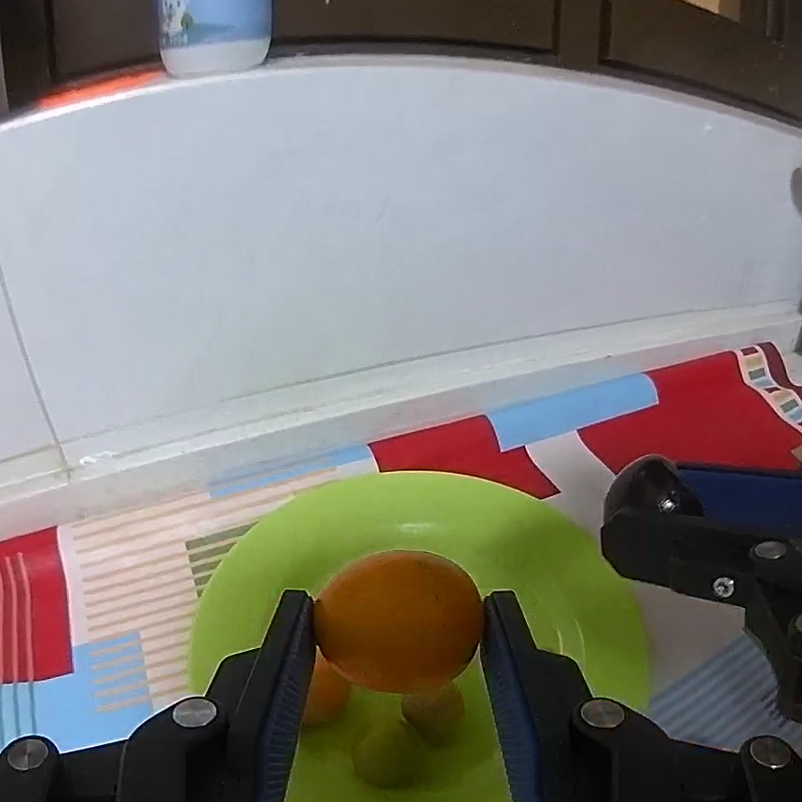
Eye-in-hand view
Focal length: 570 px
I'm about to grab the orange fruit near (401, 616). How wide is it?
3.4 centimeters
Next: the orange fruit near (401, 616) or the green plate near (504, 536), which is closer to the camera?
the orange fruit
